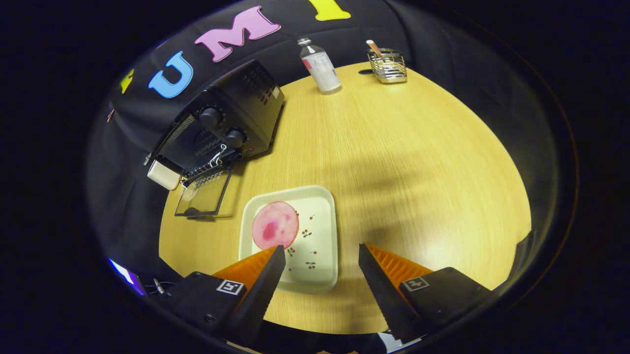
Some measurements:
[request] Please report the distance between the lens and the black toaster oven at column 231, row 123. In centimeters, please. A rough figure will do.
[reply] Approximately 22 cm.
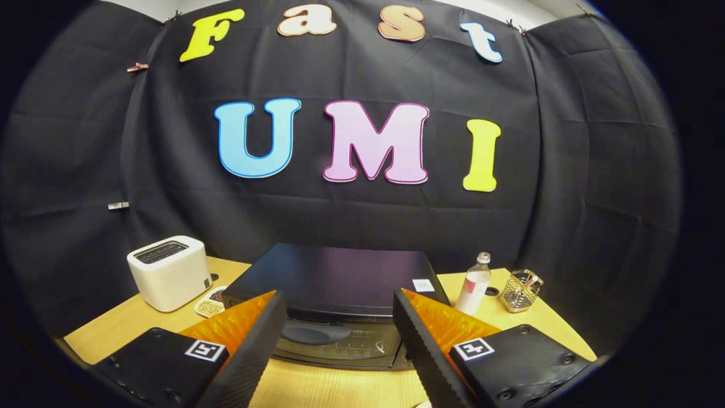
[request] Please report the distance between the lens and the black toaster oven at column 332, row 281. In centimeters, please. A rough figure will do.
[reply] Approximately 34 cm.
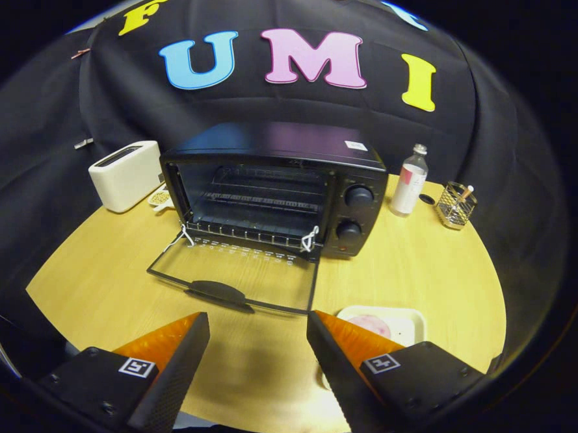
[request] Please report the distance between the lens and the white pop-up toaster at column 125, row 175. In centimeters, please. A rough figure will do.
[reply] Approximately 42 cm.
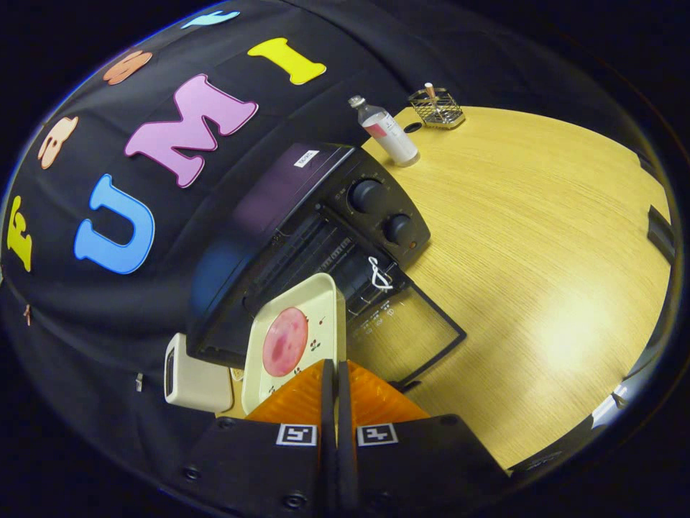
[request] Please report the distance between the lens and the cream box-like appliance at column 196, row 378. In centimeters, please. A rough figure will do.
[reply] Approximately 38 cm.
